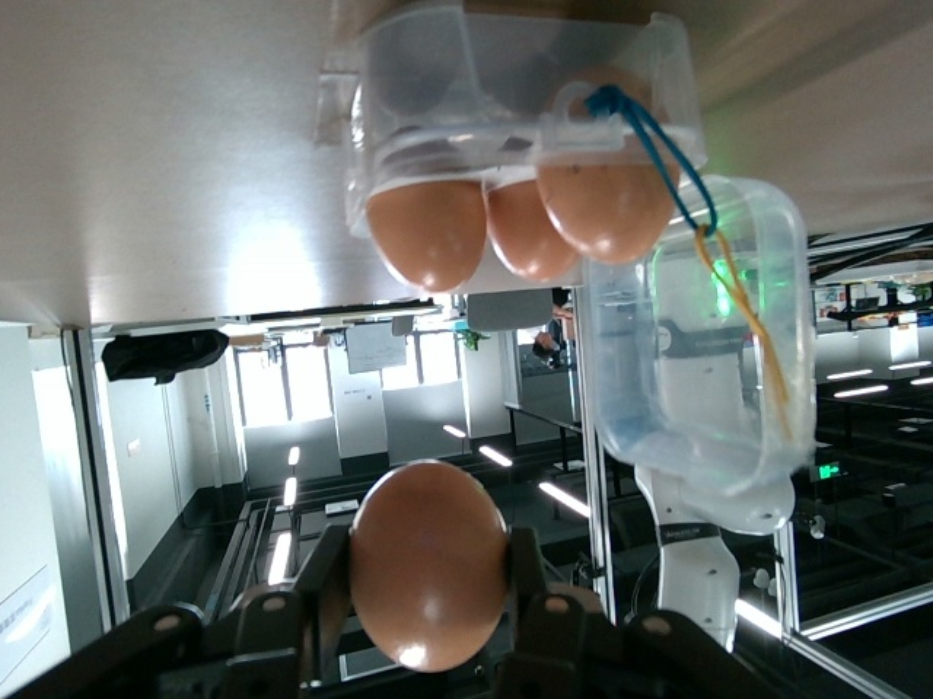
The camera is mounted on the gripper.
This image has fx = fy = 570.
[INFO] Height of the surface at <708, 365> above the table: 9.7 centimetres
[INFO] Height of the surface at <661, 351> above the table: 9.2 centimetres
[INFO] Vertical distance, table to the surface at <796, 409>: 11.0 centimetres
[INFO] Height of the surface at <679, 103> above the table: 2.2 centimetres
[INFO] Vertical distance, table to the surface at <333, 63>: 0.0 centimetres
